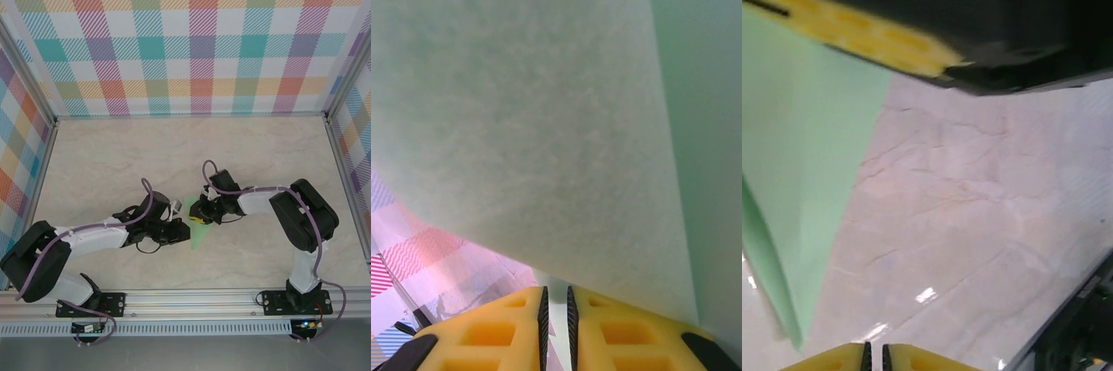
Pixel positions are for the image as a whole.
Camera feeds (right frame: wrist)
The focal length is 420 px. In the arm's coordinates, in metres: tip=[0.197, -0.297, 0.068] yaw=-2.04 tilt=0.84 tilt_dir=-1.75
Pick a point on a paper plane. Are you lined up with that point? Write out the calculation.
Paper plane: pixel (789, 143)
Where the gripper would land, going straight down: (750, 294)
Offset right in the image ≈ 0.016 m
Offset up in the image ≈ 0.045 m
Image right, in the arm's axes = (cos(yaw), sin(yaw)) = (cos(-2.04), sin(-2.04)) = (-0.452, -0.892)
Image up, in the arm's axes = (-sin(yaw), cos(yaw)) = (0.892, -0.452)
Move = offset right · image right + offset up · image up = 0.016 · (-0.452, -0.892) + 0.045 · (0.892, -0.452) = (0.033, -0.035) m
Goal = tip + move = (0.197, -0.297) + (0.033, -0.035) = (0.230, -0.332) m
Distance to move = √(0.033² + (-0.035)²) = 0.048 m
Lined up (within 0.02 m)? 0.048 ≥ 0.02, so no
